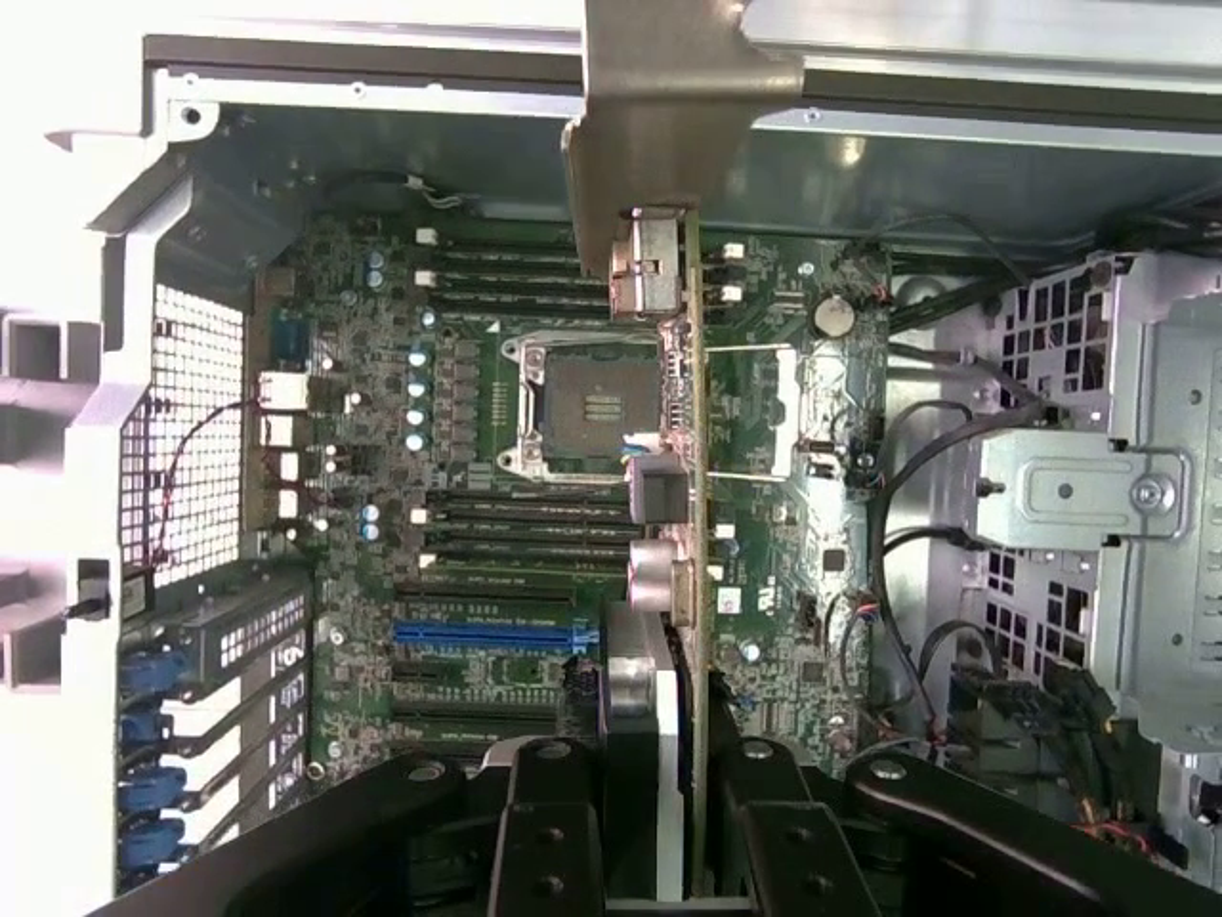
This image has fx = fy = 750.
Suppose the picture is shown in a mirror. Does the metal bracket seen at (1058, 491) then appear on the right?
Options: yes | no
no

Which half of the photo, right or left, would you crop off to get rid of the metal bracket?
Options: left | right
right

